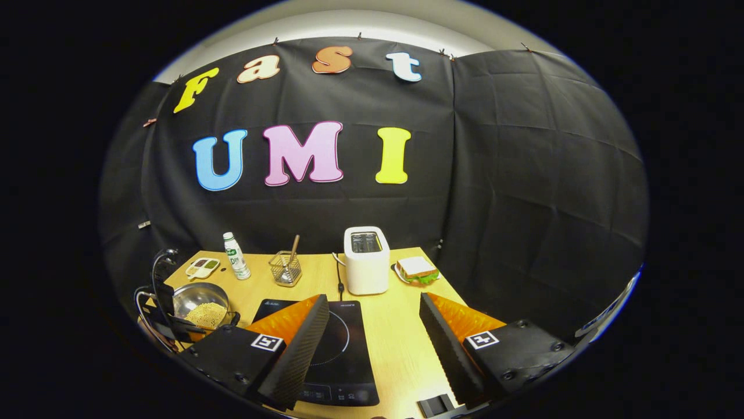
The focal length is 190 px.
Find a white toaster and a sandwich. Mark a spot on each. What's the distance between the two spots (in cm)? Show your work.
White toaster: pixel (365, 243), depth ≈ 57.6 cm
Sandwich: pixel (417, 269), depth ≈ 57.7 cm
Offset in the image plane ≈ 19.6 cm
Depth offset = 57.7 - 57.6 = 0.1 cm
Distance = √(offset in the image plane² + depth offset²) = √(19.6² + 0.1²) = 19.6 cm
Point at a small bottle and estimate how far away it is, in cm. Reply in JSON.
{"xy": [241, 269], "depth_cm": 54.5}
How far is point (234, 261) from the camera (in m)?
0.523
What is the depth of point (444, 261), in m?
1.071
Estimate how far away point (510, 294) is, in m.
0.663
